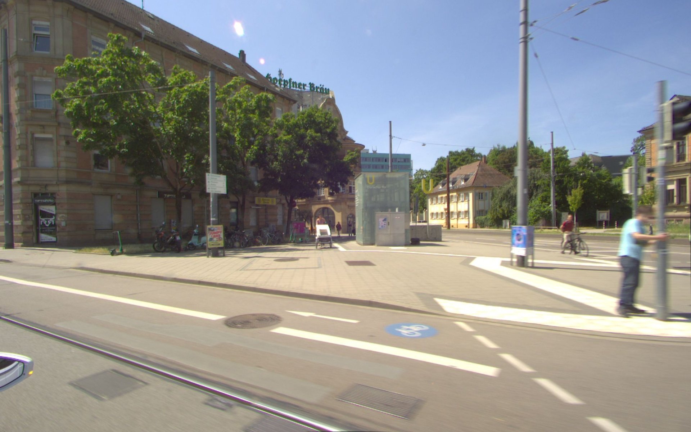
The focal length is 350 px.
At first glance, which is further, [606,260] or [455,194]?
[455,194]

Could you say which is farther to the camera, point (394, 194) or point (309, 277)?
point (394, 194)

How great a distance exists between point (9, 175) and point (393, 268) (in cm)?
2467

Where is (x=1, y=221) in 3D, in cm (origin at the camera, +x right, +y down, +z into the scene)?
(-2364, -7, 2426)

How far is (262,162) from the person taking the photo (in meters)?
34.5

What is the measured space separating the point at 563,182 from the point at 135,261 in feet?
170

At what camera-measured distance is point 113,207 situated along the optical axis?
83.5 ft

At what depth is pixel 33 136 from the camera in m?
22.5

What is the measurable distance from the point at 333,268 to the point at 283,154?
19105 mm

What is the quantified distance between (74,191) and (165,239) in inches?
401

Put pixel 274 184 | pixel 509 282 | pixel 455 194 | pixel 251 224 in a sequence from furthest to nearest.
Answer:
pixel 455 194, pixel 251 224, pixel 274 184, pixel 509 282

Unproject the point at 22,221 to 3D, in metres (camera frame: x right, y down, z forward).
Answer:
(-20.57, -0.09, 22.43)

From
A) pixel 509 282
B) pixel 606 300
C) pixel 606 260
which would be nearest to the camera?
pixel 606 300

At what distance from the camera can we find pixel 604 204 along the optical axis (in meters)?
49.7

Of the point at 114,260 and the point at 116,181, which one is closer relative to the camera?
the point at 114,260

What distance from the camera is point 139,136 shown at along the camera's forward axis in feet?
65.2

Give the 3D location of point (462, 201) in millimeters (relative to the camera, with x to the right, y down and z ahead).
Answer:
(22224, -3946, 67360)

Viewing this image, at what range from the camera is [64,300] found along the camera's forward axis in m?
7.23

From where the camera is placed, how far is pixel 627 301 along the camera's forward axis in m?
5.64

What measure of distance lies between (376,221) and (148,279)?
12.0 m

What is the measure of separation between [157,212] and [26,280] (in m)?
19.5

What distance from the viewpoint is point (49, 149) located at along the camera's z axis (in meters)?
22.9

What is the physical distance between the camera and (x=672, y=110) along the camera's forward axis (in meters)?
5.08
